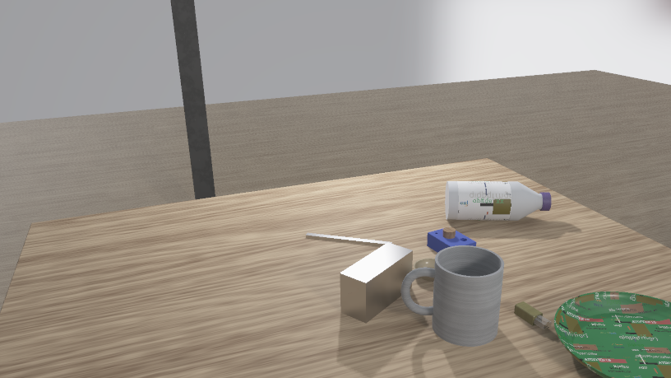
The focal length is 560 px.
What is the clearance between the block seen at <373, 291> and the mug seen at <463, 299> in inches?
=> 1.3
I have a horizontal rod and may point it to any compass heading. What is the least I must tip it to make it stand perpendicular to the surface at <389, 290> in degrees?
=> 0
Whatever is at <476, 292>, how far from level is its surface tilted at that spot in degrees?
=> 90
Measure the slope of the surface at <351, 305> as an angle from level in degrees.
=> 90
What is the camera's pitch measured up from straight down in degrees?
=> 69
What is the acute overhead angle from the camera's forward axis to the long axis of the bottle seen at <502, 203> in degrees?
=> 84
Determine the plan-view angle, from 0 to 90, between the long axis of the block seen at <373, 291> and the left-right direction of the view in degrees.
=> 51
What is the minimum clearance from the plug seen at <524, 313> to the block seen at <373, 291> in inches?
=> 5.2
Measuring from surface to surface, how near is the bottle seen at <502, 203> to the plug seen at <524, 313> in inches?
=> 9.5
